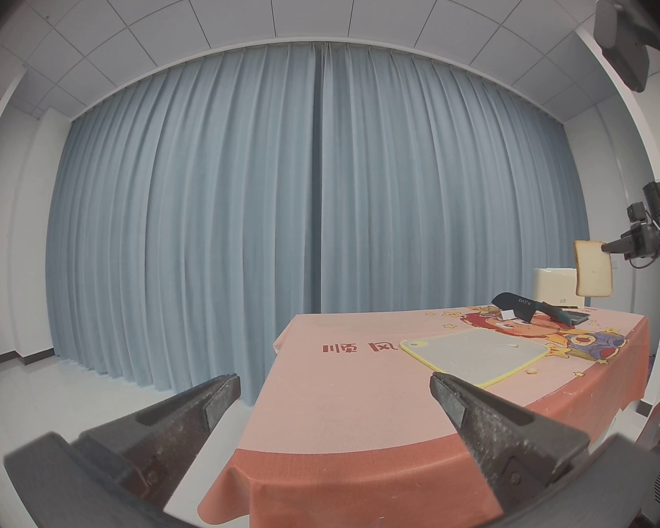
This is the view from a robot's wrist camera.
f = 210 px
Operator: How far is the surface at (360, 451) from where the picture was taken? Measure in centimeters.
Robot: 13.0cm.
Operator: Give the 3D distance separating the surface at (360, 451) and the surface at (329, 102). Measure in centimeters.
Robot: 169.1cm.
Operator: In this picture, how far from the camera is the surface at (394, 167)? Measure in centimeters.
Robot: 125.2cm.
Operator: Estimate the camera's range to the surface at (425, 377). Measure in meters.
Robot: 0.249m.
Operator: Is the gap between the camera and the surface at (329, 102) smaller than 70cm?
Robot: No.
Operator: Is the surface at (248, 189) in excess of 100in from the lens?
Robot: No.
